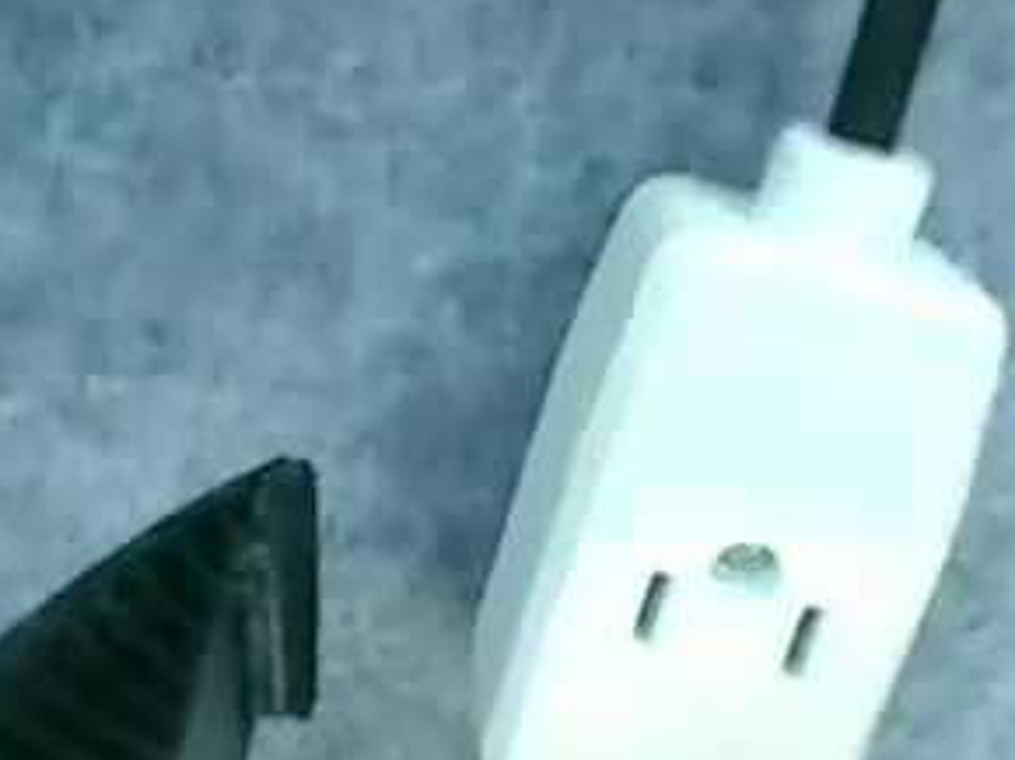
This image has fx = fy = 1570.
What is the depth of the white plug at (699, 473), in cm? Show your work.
True size ≈ 3.3 cm
Endpoints: (537, 424), (945, 549)
Apparent size = √((945 - 537)² + (549 - 424)²) = 427 px
Depth = focal length · true size / apparent size = 1570 · 3.3 / 427 = 12.1 cm
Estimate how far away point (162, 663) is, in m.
0.101
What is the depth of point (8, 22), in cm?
12.4
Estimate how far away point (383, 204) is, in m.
0.129
